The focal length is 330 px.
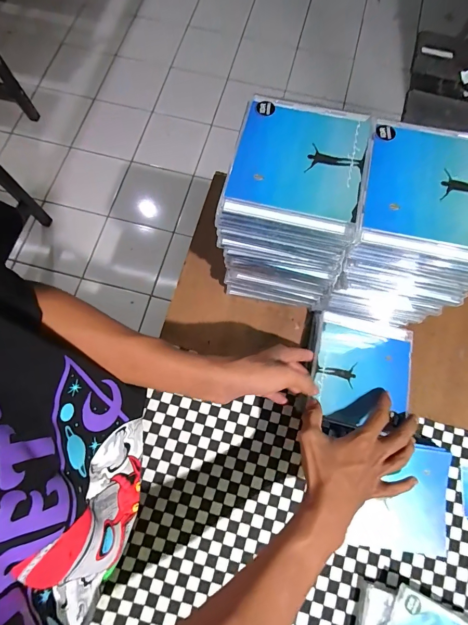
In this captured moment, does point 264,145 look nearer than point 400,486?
Yes

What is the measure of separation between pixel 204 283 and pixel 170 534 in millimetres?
331

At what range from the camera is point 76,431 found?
0.864 feet

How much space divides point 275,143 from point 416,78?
0.58m

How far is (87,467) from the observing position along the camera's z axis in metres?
0.27

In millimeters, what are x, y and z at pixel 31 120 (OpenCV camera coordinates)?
(-1041, -987, 1699)

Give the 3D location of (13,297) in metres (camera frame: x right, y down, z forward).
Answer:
(-0.172, -0.012, 0.257)

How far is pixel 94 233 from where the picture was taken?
4.996 ft

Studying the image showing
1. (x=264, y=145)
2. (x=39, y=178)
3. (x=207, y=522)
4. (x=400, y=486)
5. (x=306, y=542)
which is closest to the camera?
(x=306, y=542)

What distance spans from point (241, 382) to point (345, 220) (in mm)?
178

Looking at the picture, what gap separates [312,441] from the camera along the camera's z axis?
0.35 meters

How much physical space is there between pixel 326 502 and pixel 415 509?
0.18 metres

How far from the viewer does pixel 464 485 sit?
1.415ft

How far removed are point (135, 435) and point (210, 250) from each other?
0.29 m

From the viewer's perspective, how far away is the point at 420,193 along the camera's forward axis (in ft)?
1.01

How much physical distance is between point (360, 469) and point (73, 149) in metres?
1.82

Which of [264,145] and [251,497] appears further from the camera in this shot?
[251,497]

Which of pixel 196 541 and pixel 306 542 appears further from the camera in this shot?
pixel 196 541

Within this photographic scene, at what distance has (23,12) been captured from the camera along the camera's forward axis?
70.16 inches

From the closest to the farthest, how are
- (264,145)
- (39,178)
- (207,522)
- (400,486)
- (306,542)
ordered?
(306,542)
(264,145)
(400,486)
(207,522)
(39,178)

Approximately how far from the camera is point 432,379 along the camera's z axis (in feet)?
1.53

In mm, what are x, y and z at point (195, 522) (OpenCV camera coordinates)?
(-47, 259, 409)

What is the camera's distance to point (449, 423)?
0.45m
